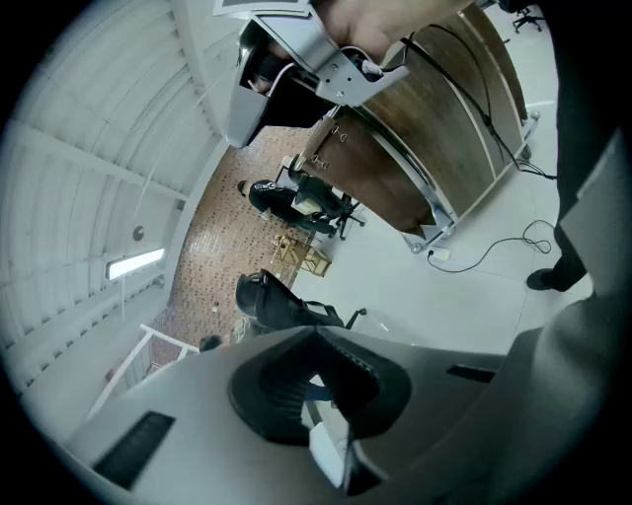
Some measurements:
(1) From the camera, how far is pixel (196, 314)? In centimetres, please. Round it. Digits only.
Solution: 346
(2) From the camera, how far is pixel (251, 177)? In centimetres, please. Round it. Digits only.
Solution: 333
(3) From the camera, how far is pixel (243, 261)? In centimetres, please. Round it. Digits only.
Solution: 367
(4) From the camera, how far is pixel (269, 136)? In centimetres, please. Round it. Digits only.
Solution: 322
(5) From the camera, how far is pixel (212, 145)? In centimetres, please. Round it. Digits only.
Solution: 284
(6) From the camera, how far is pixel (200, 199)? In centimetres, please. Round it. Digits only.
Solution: 304
